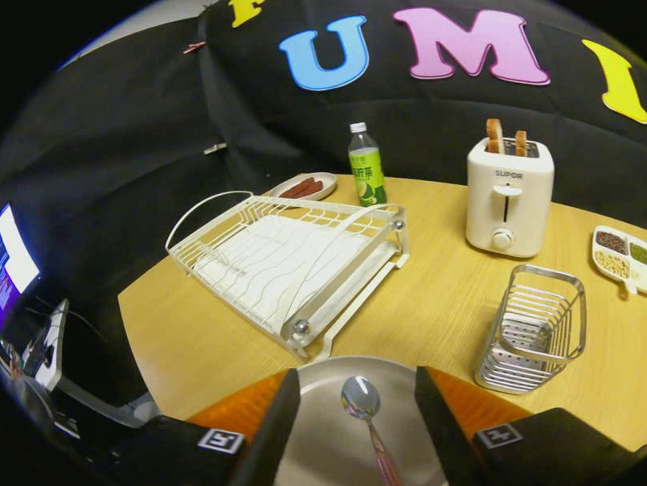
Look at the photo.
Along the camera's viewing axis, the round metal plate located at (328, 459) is 153 mm out.
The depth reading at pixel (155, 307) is 481 mm.
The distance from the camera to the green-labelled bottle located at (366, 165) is 470 mm.
